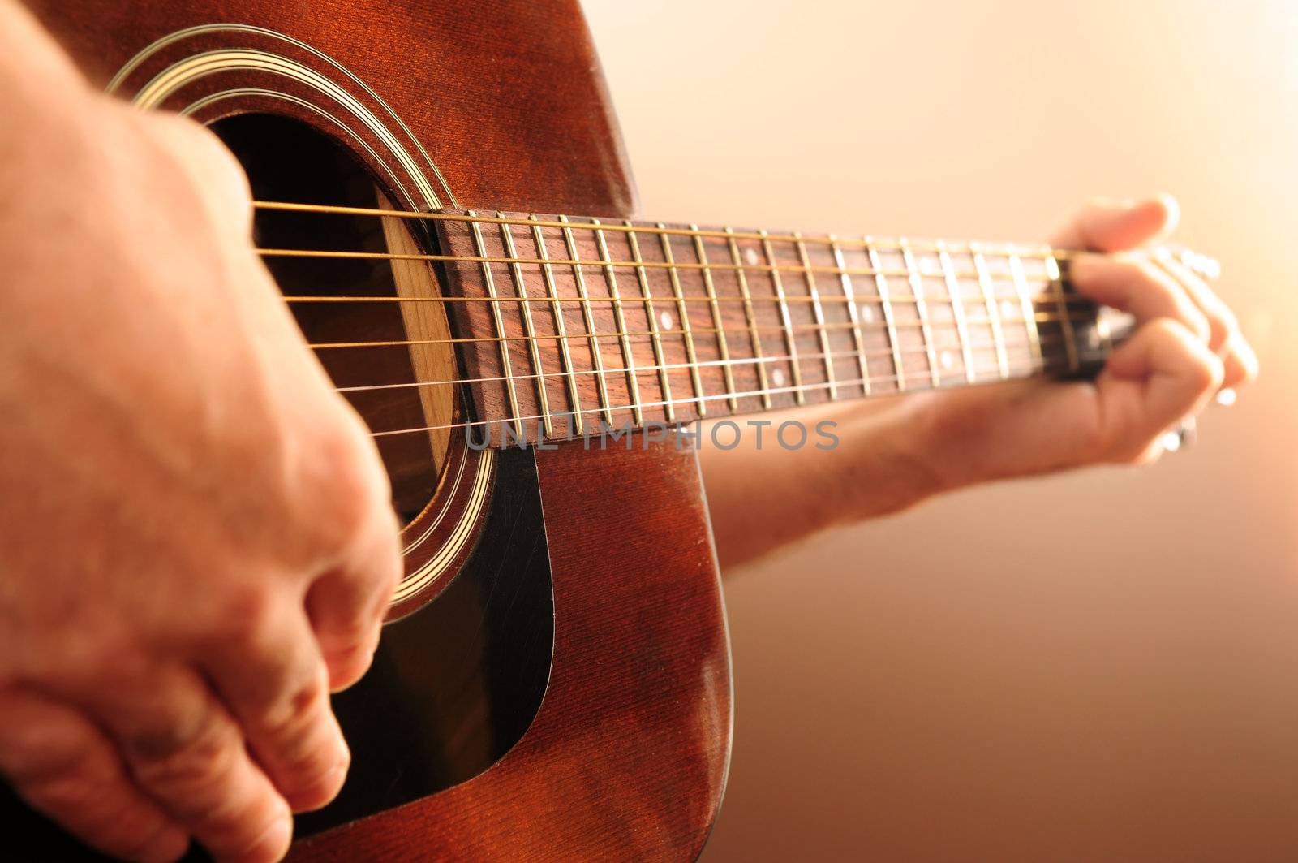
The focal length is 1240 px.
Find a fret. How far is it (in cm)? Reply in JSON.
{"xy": [500, 328], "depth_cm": 31.4}
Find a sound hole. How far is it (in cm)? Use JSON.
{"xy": [350, 325], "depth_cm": 30.6}
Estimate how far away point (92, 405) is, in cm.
19.7
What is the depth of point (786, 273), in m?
0.395
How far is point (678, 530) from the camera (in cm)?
35.1
